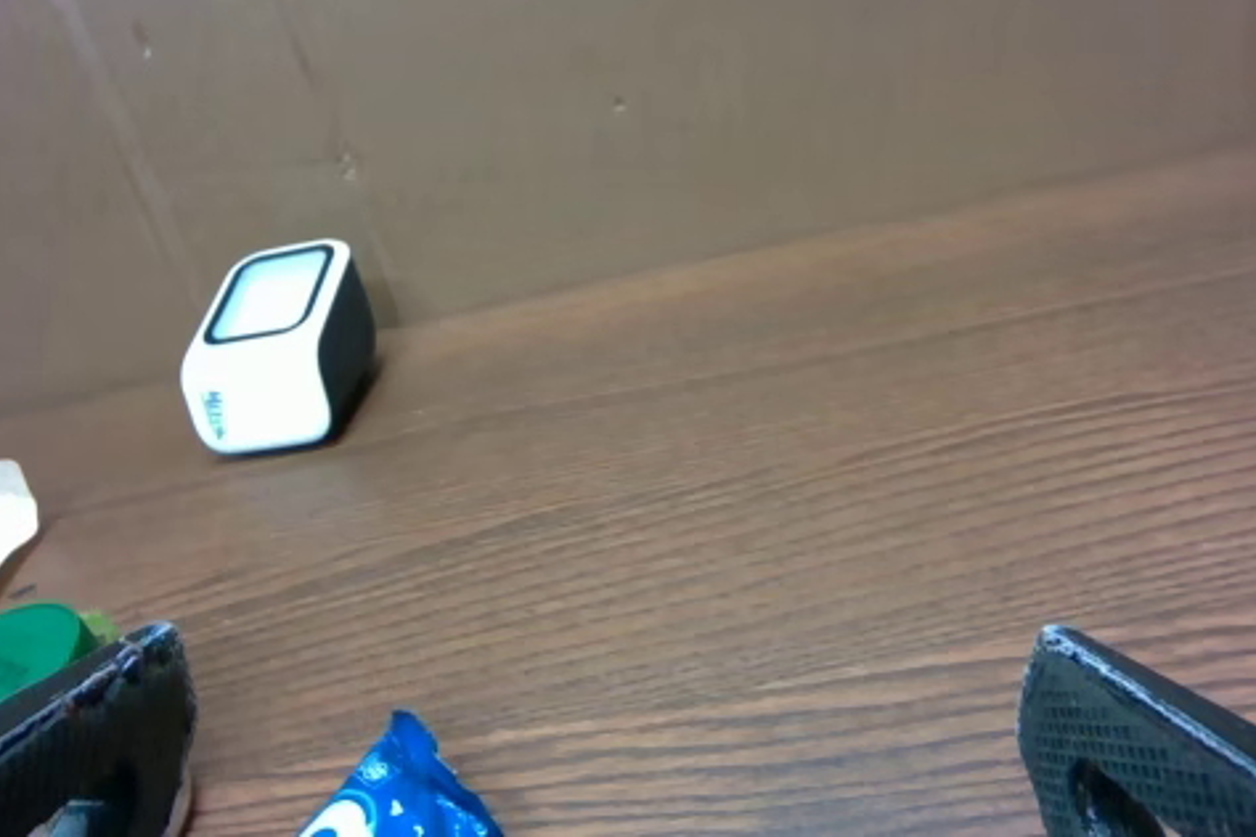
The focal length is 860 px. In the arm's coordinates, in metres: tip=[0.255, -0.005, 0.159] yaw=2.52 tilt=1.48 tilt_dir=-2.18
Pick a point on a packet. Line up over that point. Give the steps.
Packet: at (406, 798)
Going straight down, the gripper lands: below the picture
Offset right in the picture ~ -0.090 m
Offset up in the picture ~ 0.086 m
Picture right, in the arm's axes = (cos(yaw), sin(yaw)) = (cos(2.52), sin(2.52)) = (-0.813, 0.582)
Picture up, in the arm's axes = (-sin(yaw), cos(yaw)) = (-0.582, -0.813)
Move = offset right * picture right + offset up * picture up = -0.090 * (-0.813, 0.582) + 0.086 * (-0.582, -0.813) = (0.023, -0.122) m
Goal = tip + move = (0.255, -0.005) + (0.023, -0.122) = (0.278, -0.127) m
Length of the move = sqrt(0.023**2 + (-0.122)**2) = 0.124 m
Already lined up (within 0.02 m)? 0.124 >= 0.02, so no
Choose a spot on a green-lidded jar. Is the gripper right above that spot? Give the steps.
Green-lidded jar: at (11, 650)
Going straight down, the gripper lands: below the picture
Offset right in the picture ~ -0.213 m
Offset up in the picture ~ 0.122 m
Picture right, in the arm's axes = (cos(yaw), sin(yaw)) = (cos(2.52), sin(2.52)) = (-0.813, 0.582)
Picture up, in the arm's axes = (-sin(yaw), cos(yaw)) = (-0.582, -0.813)
Move = offset right * picture right + offset up * picture up = -0.213 * (-0.813, 0.582) + 0.122 * (-0.582, -0.813) = (0.102, -0.223) m
Goal = tip + move = (0.255, -0.005) + (0.102, -0.223) = (0.357, -0.228) m
Length of the move = sqrt(0.102**2 + (-0.223)**2) = 0.245 m
Lined up (within 0.02 m)? 0.245 >= 0.02, so no
